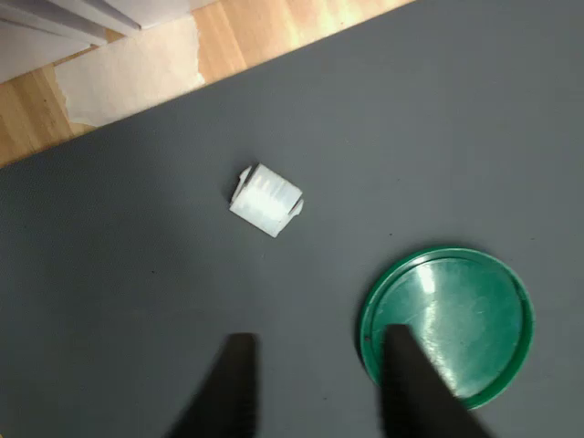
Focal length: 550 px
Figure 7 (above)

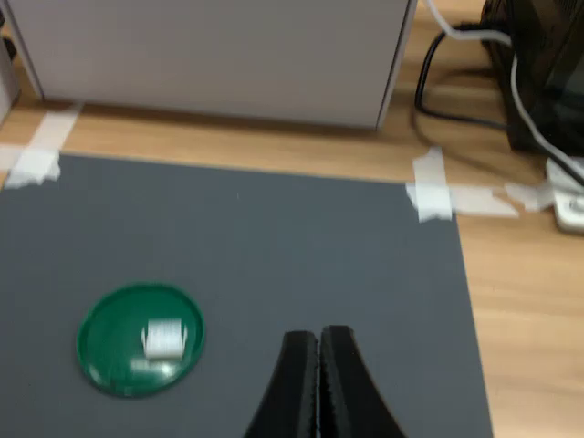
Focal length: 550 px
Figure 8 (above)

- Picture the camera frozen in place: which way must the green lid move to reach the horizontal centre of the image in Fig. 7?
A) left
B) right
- A
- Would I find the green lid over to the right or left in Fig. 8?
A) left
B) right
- A
